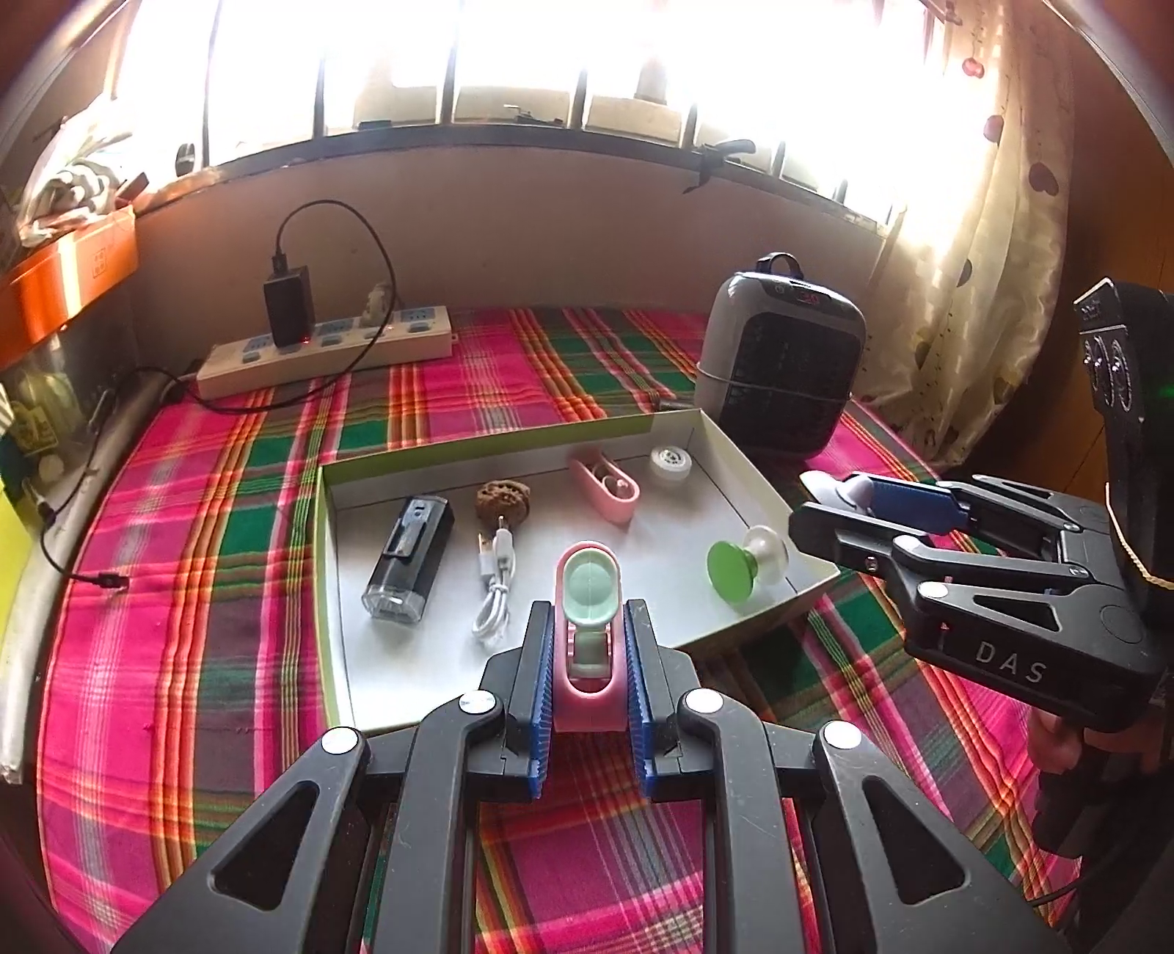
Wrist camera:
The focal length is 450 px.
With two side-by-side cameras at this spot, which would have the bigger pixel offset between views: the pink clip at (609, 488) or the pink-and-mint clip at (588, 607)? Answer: the pink-and-mint clip
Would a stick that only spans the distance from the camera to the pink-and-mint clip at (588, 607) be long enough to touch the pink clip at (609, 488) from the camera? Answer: no
